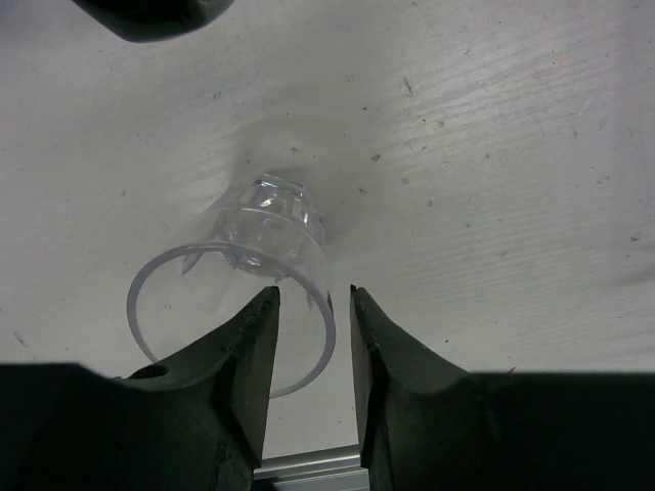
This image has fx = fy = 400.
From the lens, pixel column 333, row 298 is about 8 in away.
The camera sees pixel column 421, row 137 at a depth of 6 in.
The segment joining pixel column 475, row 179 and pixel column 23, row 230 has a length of 8 in.
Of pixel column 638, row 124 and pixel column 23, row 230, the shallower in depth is pixel column 638, row 124.
